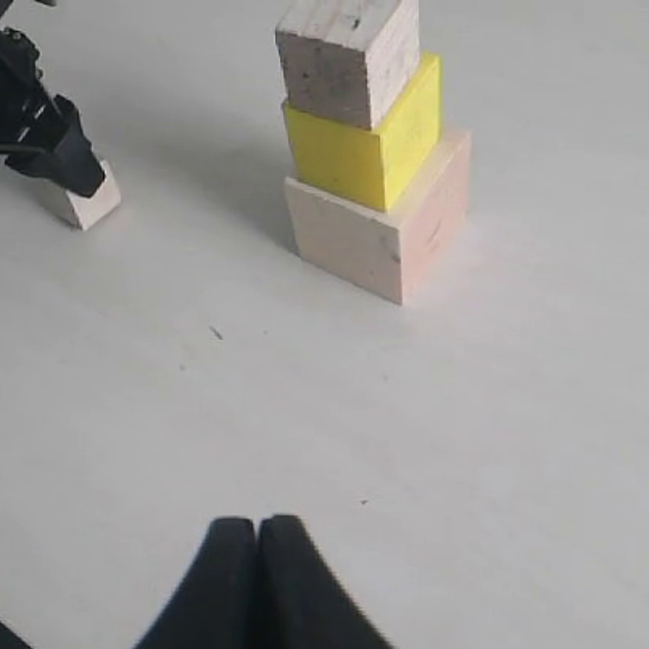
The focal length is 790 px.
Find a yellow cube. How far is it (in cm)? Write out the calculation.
Location: (366, 168)
Edges: (297, 171), (439, 121)
Apparent size = sqrt((439 - 297)^2 + (171 - 121)^2) = 151 px
True size ≈ 8.2 cm
Distance from the camera = focal length * true size / apparent size = 790 * 8.2 / 151 = 42.9 cm
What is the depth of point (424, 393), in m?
0.47
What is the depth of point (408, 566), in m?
0.42
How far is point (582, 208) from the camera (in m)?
0.51
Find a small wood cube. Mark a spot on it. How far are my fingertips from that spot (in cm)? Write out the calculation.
Where the fingertips would meet: at (257, 579), depth ≈ 12.0 cm
Small wood cube: at (348, 52), depth ≈ 35.8 cm
Forward = object depth - fingertip depth = 35.8 - 12.0 = 23.8 cm
Right of the fingertips ≈ 4.4 cm
Down from the fingertips ≈ -17.0 cm
Straight-line distance = sqrt(forward^2 + right^2 + down^2) = sqrt(23.8^2 + 4.4^2 + (-17.0)^2) = 29.6 cm
